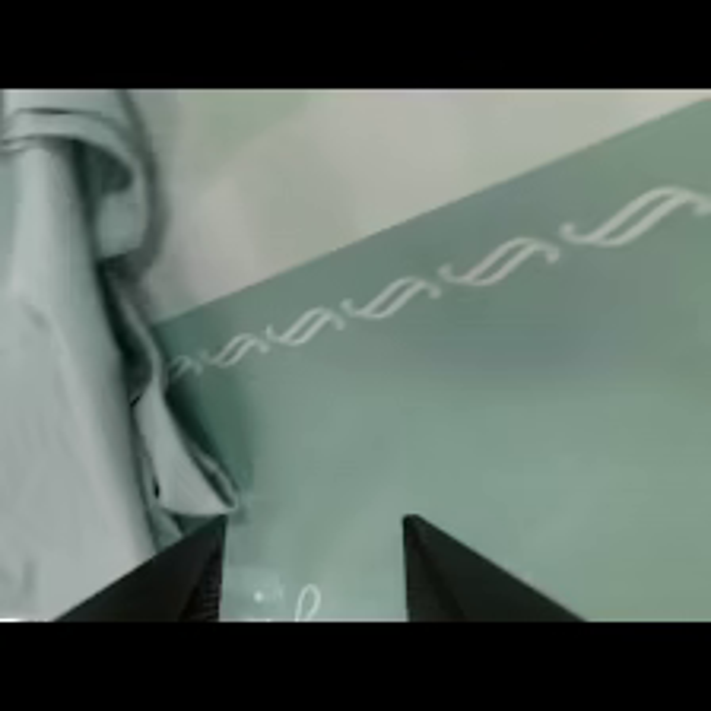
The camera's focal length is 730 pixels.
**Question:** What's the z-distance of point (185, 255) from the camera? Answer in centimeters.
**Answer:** Approx. 27.0 cm.

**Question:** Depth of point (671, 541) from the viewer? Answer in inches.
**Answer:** Approx. 7.7 in.

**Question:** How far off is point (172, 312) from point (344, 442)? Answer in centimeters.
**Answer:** Approx. 8.7 cm.

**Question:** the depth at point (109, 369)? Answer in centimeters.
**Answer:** Approx. 29.5 cm.

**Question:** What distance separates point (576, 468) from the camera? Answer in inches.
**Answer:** Approx. 8.1 in.

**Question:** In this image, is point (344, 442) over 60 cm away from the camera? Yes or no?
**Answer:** No.

